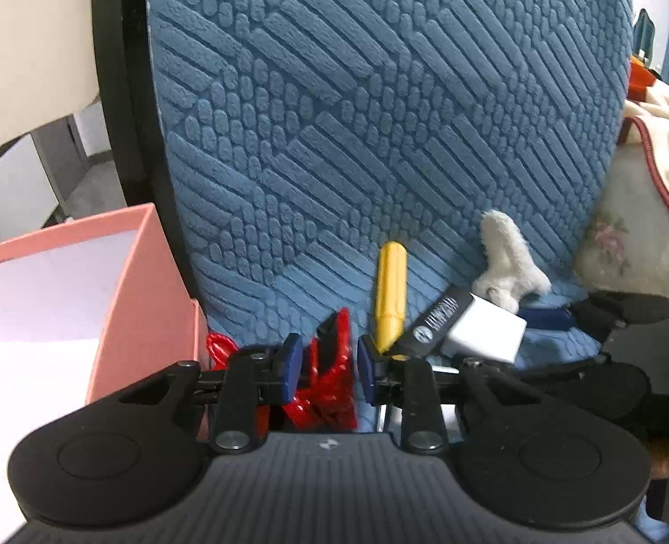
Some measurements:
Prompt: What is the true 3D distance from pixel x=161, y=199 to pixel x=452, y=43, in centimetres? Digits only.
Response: 20.9

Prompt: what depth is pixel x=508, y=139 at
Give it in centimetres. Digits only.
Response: 21.1

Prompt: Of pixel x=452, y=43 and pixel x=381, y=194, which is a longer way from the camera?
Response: pixel x=381, y=194

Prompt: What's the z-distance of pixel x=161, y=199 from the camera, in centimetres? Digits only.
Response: 18.9

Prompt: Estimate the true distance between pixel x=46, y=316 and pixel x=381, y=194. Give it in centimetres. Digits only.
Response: 29.4

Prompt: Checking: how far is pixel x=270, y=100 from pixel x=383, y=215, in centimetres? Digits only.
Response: 11.6

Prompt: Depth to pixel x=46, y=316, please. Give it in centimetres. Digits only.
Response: 20.0

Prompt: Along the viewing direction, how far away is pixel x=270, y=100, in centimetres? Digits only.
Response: 17.0

